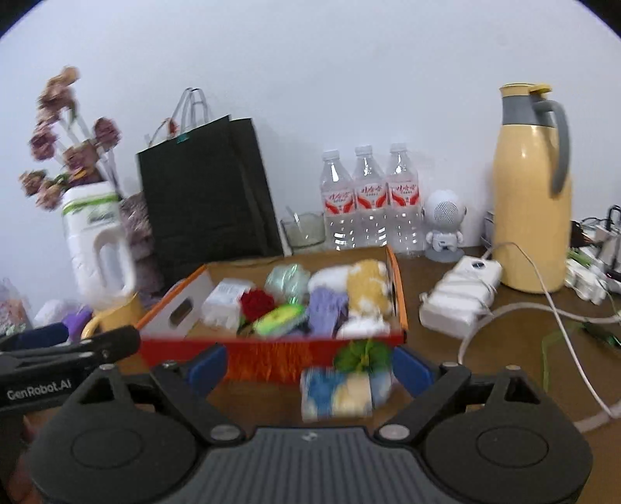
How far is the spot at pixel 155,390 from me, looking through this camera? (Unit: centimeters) 7.3cm.
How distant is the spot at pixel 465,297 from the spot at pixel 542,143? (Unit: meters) 0.247m.
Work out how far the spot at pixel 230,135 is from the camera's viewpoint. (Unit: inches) 17.1in.
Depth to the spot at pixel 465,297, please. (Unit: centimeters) 32.2cm.
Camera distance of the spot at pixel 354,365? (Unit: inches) 10.2in.
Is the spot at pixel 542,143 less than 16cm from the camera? No.
